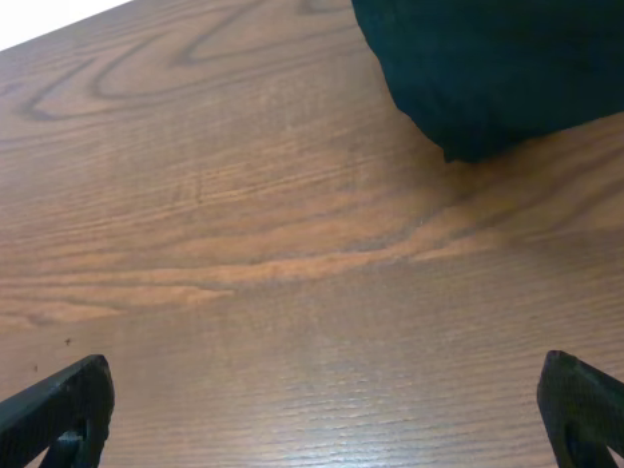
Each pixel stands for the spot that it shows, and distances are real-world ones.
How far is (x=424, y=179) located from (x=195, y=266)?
0.645 ft

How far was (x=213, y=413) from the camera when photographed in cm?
32.3

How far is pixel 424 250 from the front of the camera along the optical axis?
0.31m

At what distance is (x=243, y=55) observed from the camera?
0.41m

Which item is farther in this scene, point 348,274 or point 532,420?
point 348,274

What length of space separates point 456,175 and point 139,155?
29.1cm

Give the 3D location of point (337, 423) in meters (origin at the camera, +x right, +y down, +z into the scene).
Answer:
(0.017, 0.128, 0.293)

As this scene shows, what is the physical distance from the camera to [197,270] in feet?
1.19

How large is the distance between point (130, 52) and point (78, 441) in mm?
465

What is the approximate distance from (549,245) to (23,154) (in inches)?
20.20

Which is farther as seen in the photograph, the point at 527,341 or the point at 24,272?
the point at 24,272

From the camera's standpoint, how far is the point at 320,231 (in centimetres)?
33.6

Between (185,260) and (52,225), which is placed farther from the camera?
(52,225)

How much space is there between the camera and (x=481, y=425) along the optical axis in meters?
0.27

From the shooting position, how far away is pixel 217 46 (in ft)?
1.39

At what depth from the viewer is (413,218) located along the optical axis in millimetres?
315

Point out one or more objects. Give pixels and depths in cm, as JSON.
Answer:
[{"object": "dark garment", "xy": [552, 59], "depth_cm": 27.7}]

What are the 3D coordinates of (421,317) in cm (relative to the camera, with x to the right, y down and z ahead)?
(7.5, 5.7, 29.4)
